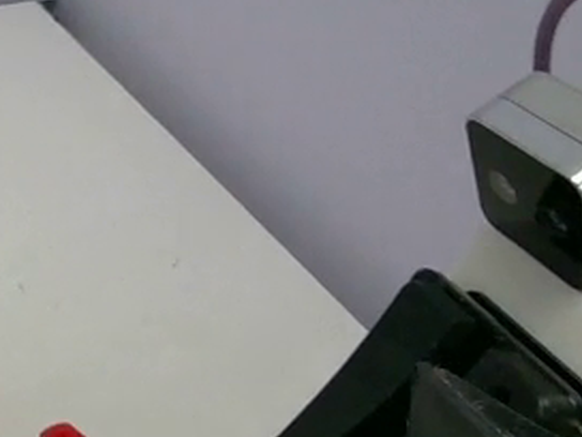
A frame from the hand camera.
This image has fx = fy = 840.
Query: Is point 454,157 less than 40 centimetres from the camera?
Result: No
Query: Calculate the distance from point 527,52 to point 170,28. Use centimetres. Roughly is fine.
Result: About 38 centimetres.
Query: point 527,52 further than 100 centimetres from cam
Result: No
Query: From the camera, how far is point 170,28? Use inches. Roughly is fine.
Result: It's roughly 35 inches from the lens.
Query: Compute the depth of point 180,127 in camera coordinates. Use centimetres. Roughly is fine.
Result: It's 92 centimetres away.
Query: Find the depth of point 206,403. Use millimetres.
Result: Approximately 641 millimetres.
